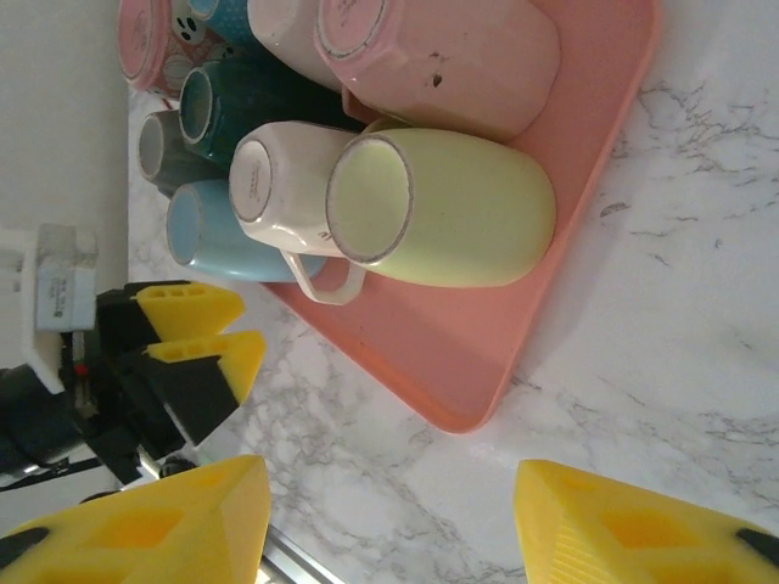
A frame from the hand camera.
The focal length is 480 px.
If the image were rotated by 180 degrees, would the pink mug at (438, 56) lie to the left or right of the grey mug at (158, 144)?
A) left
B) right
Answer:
A) left
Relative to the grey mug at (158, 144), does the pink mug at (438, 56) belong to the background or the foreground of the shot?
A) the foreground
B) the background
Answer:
A) the foreground
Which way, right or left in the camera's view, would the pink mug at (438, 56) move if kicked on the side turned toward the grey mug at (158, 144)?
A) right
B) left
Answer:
A) right
